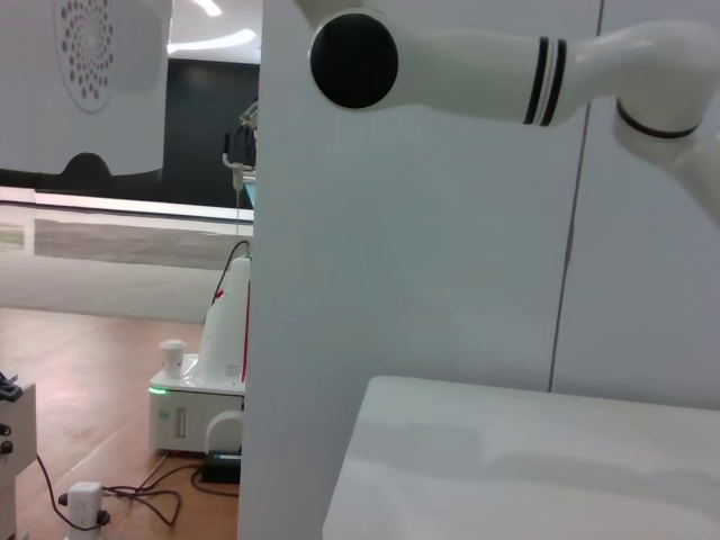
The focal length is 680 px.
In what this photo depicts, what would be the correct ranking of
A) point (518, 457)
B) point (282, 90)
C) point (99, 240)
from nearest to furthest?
point (518, 457) < point (282, 90) < point (99, 240)

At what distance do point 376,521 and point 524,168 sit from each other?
1.478ft

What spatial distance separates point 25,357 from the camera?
2924 mm

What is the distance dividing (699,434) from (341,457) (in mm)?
410

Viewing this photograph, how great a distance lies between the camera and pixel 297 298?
830mm

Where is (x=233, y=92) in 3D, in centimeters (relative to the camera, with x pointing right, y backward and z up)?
(-99.1, -505.2, 132.5)

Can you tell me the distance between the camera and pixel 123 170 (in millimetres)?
275

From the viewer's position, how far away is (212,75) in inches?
198.61

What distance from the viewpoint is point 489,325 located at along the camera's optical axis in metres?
0.813

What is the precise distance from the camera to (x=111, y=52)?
0.254m

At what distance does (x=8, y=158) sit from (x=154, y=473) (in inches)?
79.16

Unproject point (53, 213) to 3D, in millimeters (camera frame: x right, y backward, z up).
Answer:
(-2507, -5487, 471)

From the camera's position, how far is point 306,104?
2.574 feet

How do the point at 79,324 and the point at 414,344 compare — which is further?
the point at 79,324

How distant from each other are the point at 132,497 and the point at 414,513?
5.291 ft

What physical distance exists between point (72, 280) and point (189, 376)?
94.33 inches

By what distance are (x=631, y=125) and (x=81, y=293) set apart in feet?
12.936

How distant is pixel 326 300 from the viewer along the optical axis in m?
0.826

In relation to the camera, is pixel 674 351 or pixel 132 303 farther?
pixel 132 303

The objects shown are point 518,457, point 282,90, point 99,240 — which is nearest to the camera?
point 518,457

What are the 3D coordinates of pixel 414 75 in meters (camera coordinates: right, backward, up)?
(0.029, -0.425, 0.122)

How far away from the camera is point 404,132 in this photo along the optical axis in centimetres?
78.1

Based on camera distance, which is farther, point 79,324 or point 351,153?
point 79,324
